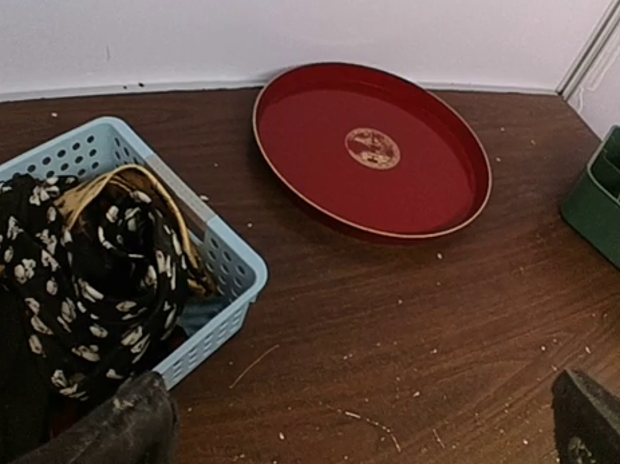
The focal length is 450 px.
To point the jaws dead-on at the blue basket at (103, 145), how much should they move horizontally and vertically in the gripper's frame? 9.1 inches left and 1.6 inches down.
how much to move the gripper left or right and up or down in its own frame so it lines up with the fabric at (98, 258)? 7.6 inches left and 3.6 inches down.
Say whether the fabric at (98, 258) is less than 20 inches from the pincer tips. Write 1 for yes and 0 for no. 1
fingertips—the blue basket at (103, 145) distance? Approx. 14.0 inches.
